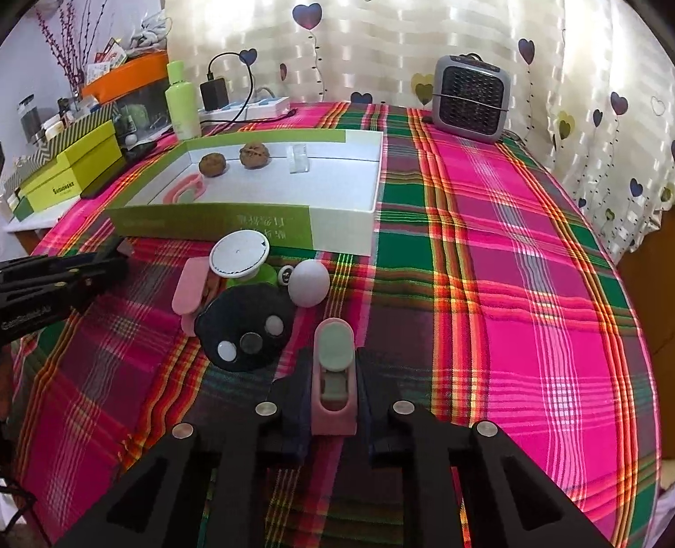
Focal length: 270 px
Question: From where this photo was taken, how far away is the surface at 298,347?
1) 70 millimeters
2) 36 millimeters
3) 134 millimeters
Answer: 3)

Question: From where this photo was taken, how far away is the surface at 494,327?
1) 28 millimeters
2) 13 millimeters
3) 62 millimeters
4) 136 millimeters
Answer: 4)

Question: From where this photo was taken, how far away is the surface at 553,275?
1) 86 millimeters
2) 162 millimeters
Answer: 2)

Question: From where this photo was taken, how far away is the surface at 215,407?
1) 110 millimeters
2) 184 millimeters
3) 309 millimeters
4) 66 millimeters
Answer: 1)

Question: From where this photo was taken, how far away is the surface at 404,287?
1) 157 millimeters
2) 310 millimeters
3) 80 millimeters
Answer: 1)

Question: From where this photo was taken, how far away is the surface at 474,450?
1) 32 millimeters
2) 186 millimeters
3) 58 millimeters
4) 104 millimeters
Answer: 3)

